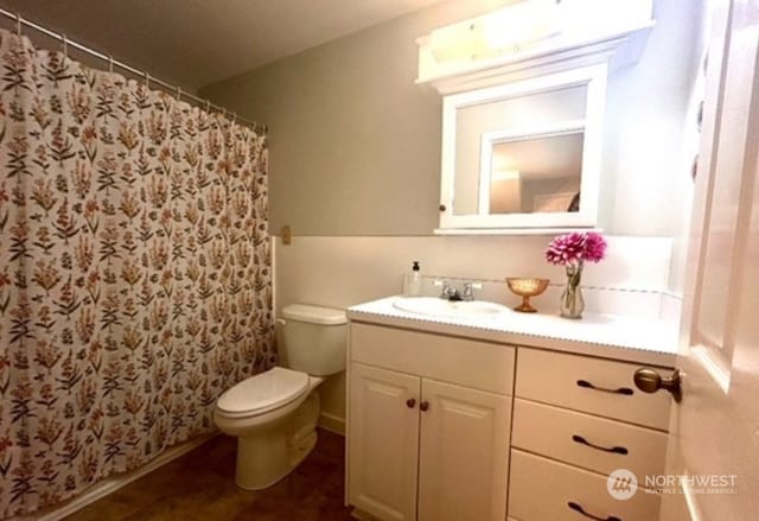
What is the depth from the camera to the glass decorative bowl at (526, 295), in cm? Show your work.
Edges: (505, 281), (549, 281)
Real span across the view ≈ 16.9 cm
Apparent span = 549 - 505 = 44 px
Focal length ≈ 330 px
Depth = focal length × real span / apparent span = 330 × 16.9 / 44 = 126.7 cm
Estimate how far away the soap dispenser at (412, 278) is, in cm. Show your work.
Edges: (415, 260), (411, 296)
Real span across the view ≈ 16.9 cm
Apparent span = √((415 - 411)² + (296 - 260)²) = 36 px
Depth = focal length × real span / apparent span = 330 × 16.9 / 36 = 154.9 cm
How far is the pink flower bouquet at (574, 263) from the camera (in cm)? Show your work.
Edges: (595, 231), (562, 316)
Real span across the view ≈ 31.7 cm
Apparent span = √((595 - 562)² + (316 - 231)²) = 91 px
Depth = focal length × real span / apparent span = 330 × 31.7 / 91 = 115.0 cm
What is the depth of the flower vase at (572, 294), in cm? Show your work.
Edges: (572, 263), (572, 319)
Real span across the view ≈ 19.7 cm
Apparent span = 319 - 263 = 56 px
Depth = focal length × real span / apparent span = 330 × 19.7 / 56 = 116.1 cm
